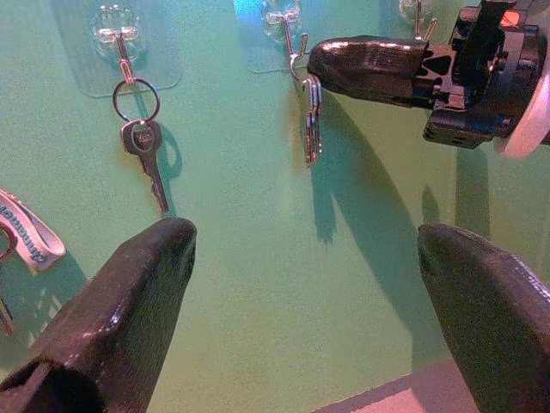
the point at (345, 39) depth from viewpoint	183 mm.
est. distance the point at (290, 167) to the point at (340, 391)	228 mm.
the point at (340, 395) depth (from camera)	329 mm.
the point at (260, 120) range from camera	214 mm.
depth to the point at (154, 34)	181 mm.
